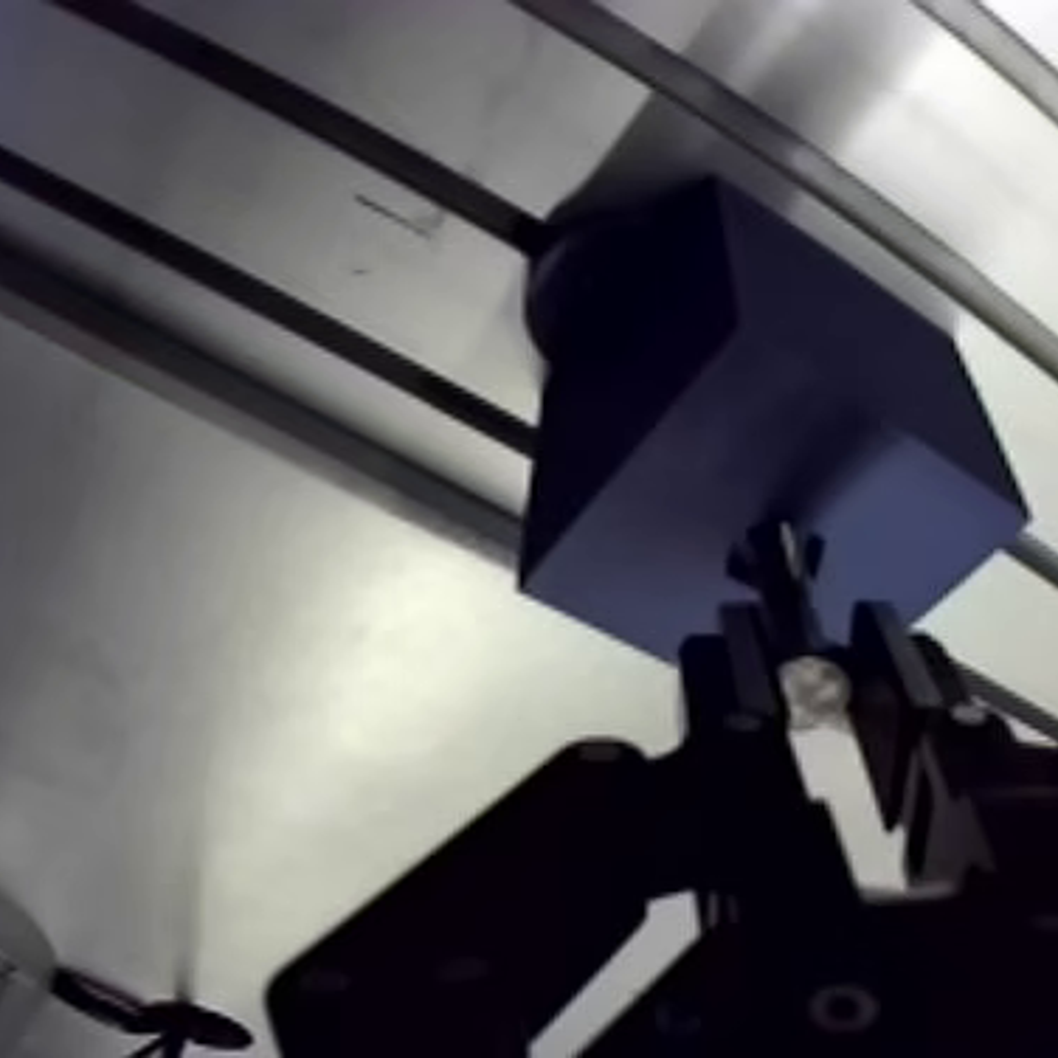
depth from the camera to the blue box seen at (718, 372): 18 cm
